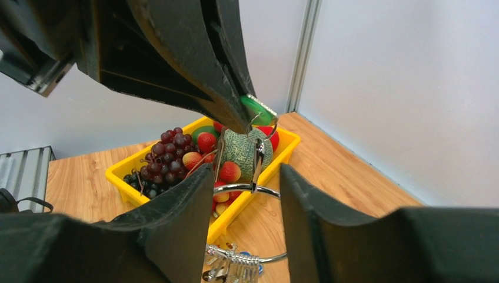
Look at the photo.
What left-right shift would put the TCP in line with the green key tag near (257, 108)?
Answer: 11 mm to the right
Along the gripper's pointing direction, how far is the fingertip plane from the green key tag near (257, 108)?
Answer: 7 mm
